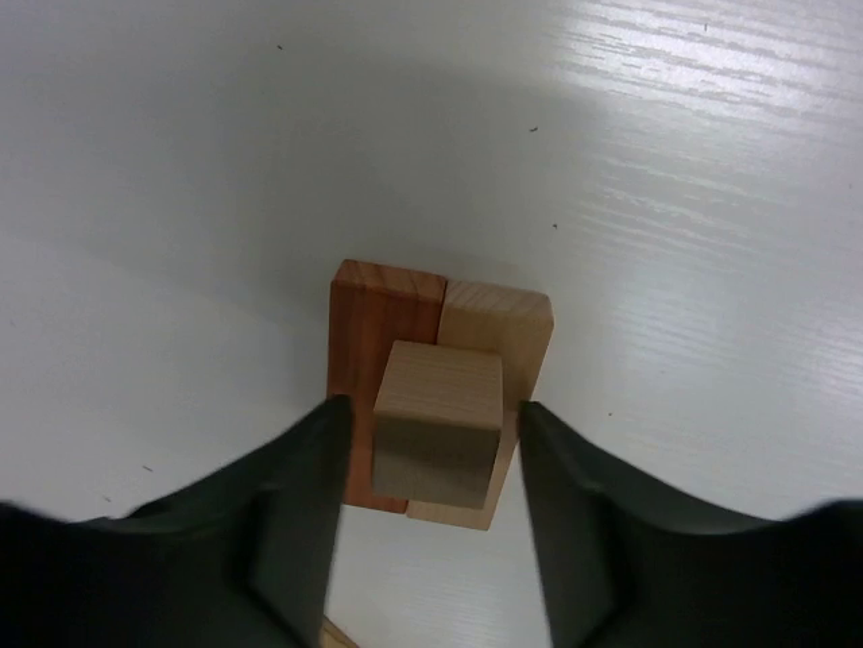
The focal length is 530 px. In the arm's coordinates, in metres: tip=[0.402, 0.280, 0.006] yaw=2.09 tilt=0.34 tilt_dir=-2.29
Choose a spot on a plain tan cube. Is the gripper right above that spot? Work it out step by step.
Plain tan cube: at (438, 412)
Going straight down, the gripper lands at: (431, 407)
Offset right in the picture ≈ 0.004 m
Offset up in the picture ≈ 0.016 m
Picture right, in the arm's axes = (cos(yaw), sin(yaw)) = (cos(2.09), sin(2.09)) = (-0.496, 0.868)
Picture up, in the arm's axes = (-sin(yaw), cos(yaw)) = (-0.868, -0.496)
Move = offset right × picture right + offset up × picture up = 0.004 × (-0.496, 0.868) + 0.016 × (-0.868, -0.496) = (-0.016, -0.004) m
Target = tip + move = (0.402, 0.280) + (-0.016, -0.004) = (0.386, 0.276) m
Length of the move = √((-0.016)² + (-0.004)²) = 0.016 m
Lined up (within 0.02 m)? 0.016 < 0.02, so yes
